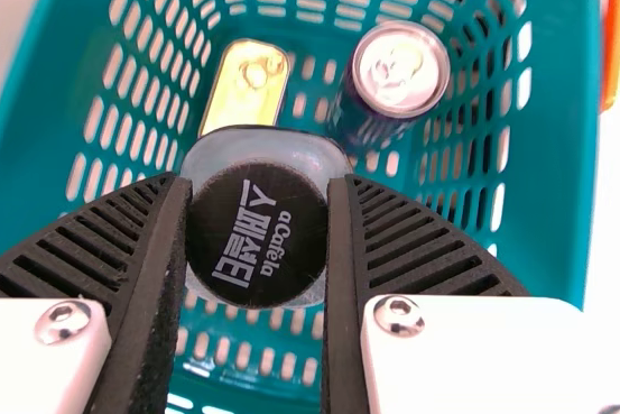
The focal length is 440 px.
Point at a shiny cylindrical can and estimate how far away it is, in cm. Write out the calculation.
Position in the image: (396, 77)
Edge pixels: (346, 69), (428, 110)
Size in pixels = sqrt((428 - 346)^2 + (110 - 69)^2) = 92 px
True size: about 5.1 cm
Distance from the camera = focal length * true size / size in pixels = 440 * 5.1 / 92 = 24.4 cm
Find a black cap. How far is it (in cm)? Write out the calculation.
Position in the image: (257, 230)
Edge pixels: (256, 162), (256, 307)
Size in pixels = 307 - 162 = 145 px
True size: about 3.8 cm
Distance from the camera = focal length * true size / size in pixels = 440 * 3.8 / 145 = 11.5 cm
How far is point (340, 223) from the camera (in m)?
0.10
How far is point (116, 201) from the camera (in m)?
0.11
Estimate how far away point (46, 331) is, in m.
0.06
